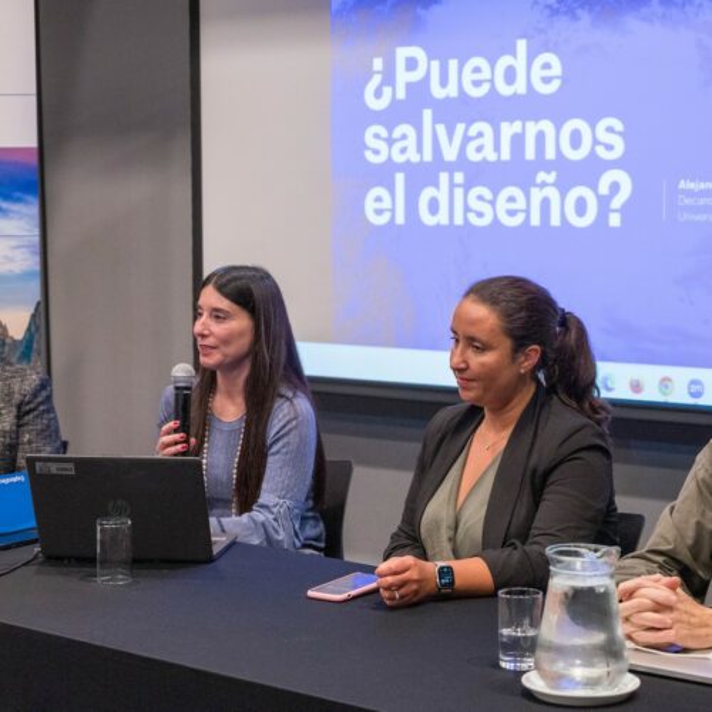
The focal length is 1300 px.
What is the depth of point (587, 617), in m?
1.70
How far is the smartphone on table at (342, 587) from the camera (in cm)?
230.9
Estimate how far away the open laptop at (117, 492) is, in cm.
247.5
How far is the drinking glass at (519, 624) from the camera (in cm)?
190.5
